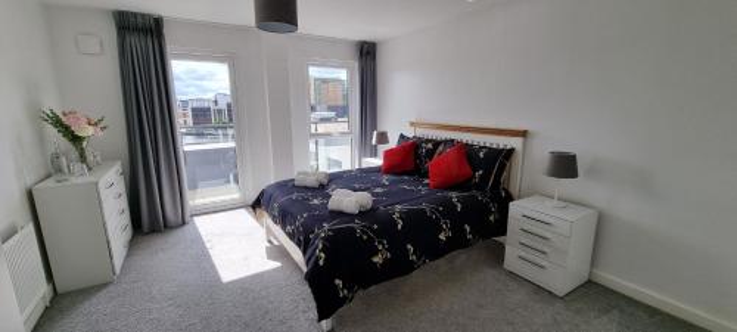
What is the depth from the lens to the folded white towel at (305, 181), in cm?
306.8
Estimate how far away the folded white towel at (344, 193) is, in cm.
249.8
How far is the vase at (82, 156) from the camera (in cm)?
277.7
